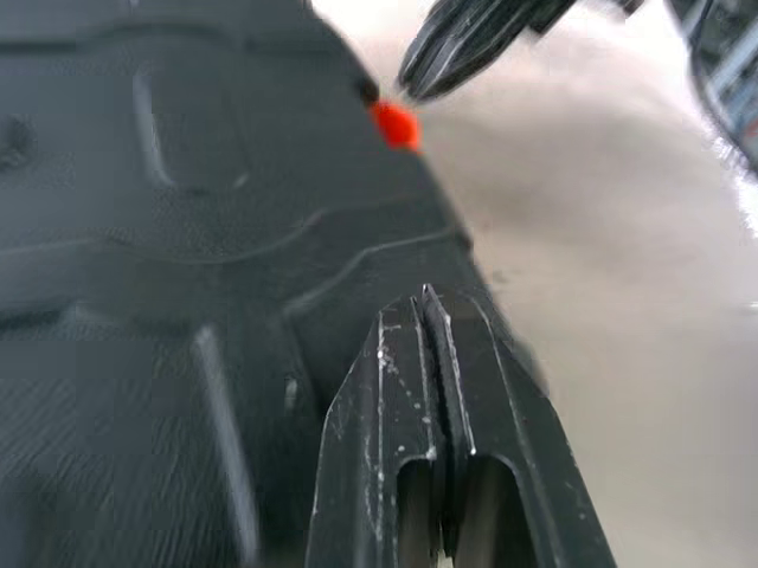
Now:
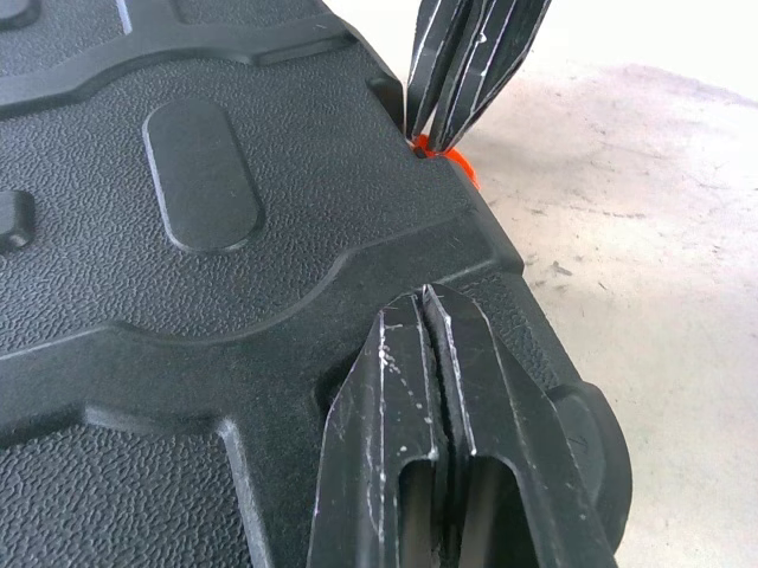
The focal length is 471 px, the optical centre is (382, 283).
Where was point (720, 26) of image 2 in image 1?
[613, 106]
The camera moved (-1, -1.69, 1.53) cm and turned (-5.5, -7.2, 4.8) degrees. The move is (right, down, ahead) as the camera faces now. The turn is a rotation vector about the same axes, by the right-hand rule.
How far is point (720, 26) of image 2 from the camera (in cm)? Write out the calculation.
In image 1: (613, 106)
Lens distortion: small
With the camera's turn undone = (613, 106) rotated by (5.5, 7.2, -4.8) degrees = (685, 12)
Shift in x = 685 − 720 = -35 px
Pixels from centre = 685 − 382 = 303 px
Depth = (focal length × move right − pixels from centre × move ahead) ÷ shift = (471 × (-1) − 303 × 1.53) ÷ (-35) = (-471 − 463.59) ÷ (-35) = -934.59 ÷ (-35) = 26.7 cm
